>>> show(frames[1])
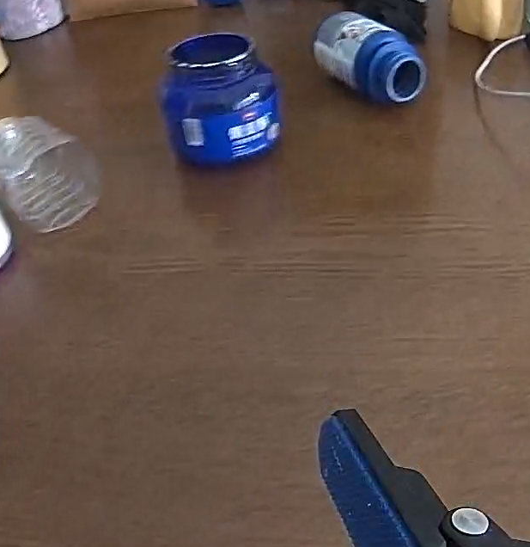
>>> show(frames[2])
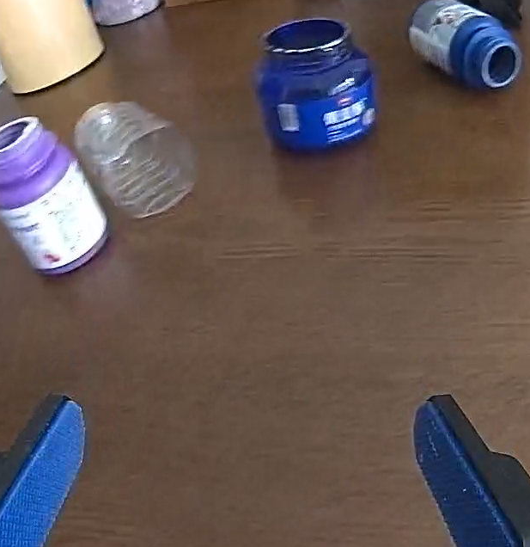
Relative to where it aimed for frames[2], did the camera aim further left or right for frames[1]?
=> right
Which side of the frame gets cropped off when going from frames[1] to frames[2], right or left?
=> right
